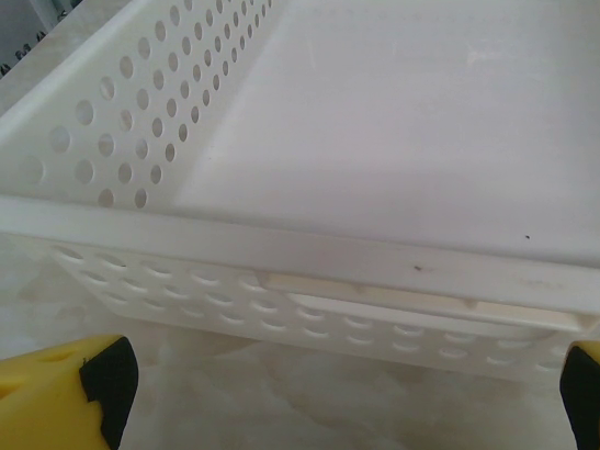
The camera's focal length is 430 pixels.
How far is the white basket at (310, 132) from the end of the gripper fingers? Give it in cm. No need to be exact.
About 16cm from the white basket at (310, 132).
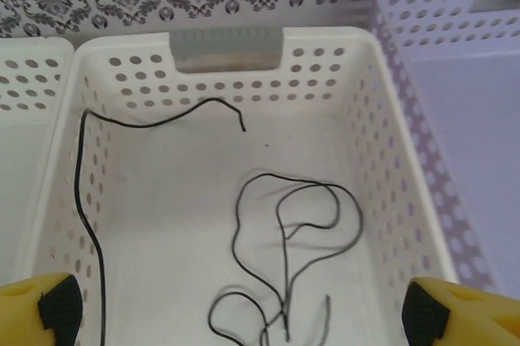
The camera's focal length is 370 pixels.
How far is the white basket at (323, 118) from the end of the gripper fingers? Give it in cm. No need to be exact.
About 24cm from the white basket at (323, 118).
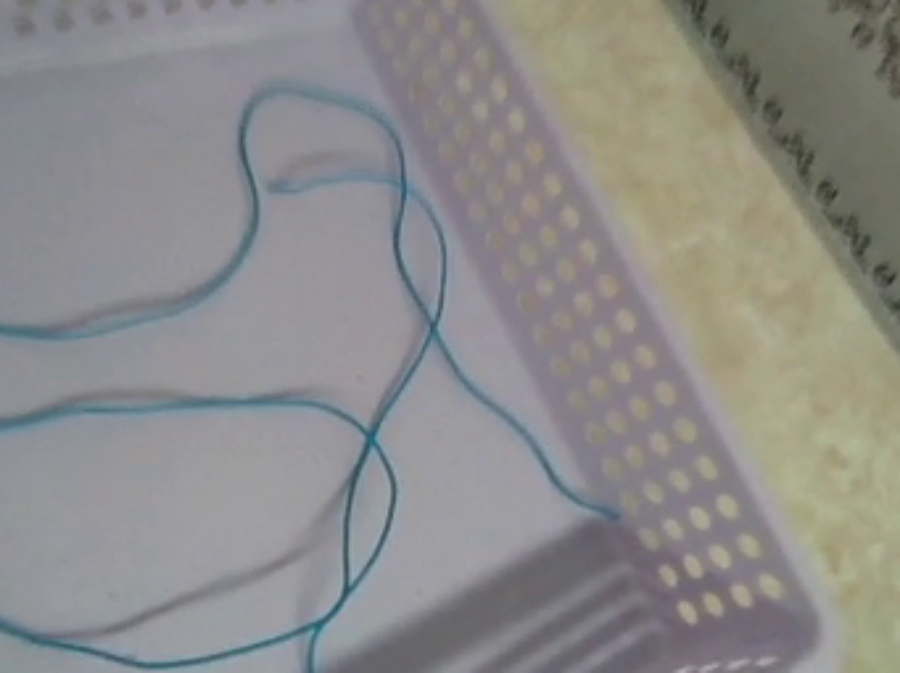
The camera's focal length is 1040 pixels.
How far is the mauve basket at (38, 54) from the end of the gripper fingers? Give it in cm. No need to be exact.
About 36cm from the mauve basket at (38, 54).
